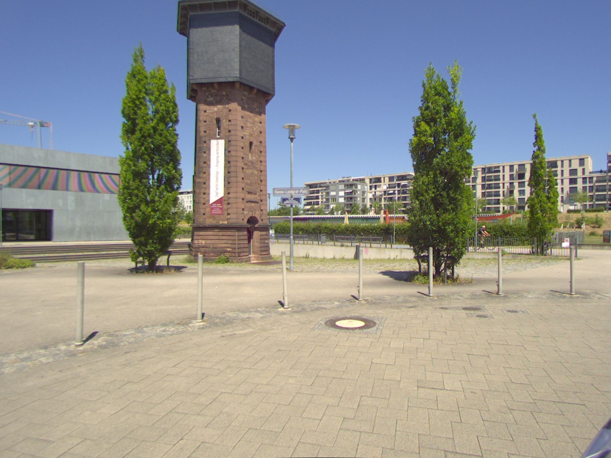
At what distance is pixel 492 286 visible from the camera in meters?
8.63

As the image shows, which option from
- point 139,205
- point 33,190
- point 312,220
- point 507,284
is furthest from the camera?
point 312,220

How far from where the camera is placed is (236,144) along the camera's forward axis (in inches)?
1048

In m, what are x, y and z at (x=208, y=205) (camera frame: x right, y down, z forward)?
(-6.76, -1.57, 26.91)

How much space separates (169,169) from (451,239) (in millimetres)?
8521

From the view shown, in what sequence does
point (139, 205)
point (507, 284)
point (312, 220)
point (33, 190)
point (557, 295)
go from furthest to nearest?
point (312, 220)
point (33, 190)
point (139, 205)
point (507, 284)
point (557, 295)

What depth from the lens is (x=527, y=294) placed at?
764 centimetres

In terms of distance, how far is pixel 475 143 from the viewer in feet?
30.2

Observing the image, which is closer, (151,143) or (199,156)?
(151,143)

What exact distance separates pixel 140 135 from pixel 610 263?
18.1 metres

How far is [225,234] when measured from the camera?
87.3 ft

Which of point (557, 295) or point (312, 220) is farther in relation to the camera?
point (312, 220)

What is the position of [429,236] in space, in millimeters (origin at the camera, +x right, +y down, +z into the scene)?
(3128, 180, 9430)

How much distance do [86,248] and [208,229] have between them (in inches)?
517

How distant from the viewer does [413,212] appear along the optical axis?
368 inches

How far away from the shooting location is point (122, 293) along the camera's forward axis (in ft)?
26.3

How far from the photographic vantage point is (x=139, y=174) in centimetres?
1143

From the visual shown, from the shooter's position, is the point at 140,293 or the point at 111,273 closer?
the point at 140,293

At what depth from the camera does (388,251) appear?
25.2 meters

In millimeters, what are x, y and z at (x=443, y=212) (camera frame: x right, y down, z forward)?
(3397, -405, 9132)

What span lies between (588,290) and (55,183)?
4155 centimetres

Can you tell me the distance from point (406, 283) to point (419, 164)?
3.11 meters

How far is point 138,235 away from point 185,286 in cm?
375
